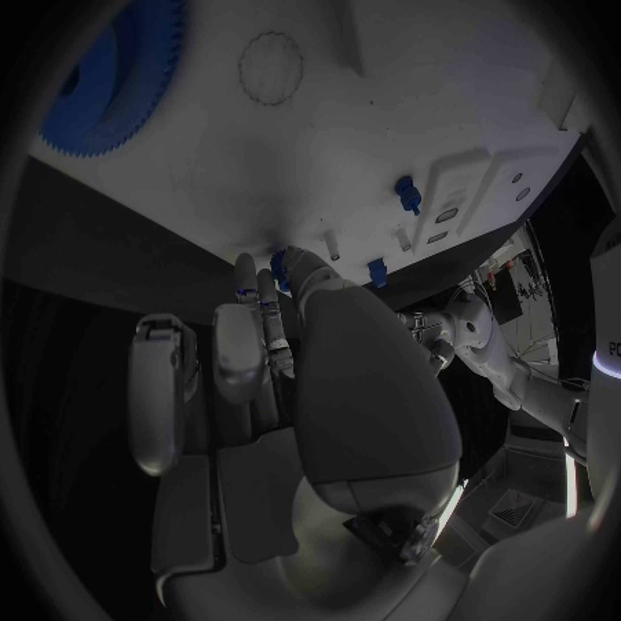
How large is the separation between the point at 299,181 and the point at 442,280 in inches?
19.07

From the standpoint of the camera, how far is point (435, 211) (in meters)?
0.129

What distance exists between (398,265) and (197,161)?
248 millimetres

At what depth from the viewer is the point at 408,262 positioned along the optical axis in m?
0.241

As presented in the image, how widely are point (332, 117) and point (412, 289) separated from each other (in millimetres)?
419

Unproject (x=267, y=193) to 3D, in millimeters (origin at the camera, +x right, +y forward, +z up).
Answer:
(-24, 94, 53)

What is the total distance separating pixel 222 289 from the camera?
17.6cm

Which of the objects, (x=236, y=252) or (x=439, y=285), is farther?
(x=439, y=285)

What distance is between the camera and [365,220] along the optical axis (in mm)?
140

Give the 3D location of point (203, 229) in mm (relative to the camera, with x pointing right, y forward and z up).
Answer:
(-67, 100, 41)

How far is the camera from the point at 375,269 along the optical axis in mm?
205

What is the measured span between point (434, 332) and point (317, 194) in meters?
0.295

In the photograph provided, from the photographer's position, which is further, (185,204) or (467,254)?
(467,254)

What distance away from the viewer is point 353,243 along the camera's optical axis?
0.543 feet

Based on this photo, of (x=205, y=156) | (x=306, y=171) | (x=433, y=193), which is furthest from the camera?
(x=433, y=193)

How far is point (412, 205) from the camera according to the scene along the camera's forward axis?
10.6cm

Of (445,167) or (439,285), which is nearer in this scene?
(445,167)

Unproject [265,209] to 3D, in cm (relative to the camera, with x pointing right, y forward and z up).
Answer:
(-2.8, 10.4, 4.9)

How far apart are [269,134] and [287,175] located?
2.3 centimetres

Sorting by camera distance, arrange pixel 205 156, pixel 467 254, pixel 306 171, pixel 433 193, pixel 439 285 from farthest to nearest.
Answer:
pixel 439 285 > pixel 467 254 > pixel 433 193 > pixel 306 171 > pixel 205 156

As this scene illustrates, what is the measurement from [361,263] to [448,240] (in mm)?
125

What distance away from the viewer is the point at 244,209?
0.099 m

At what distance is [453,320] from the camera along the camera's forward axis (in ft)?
0.971
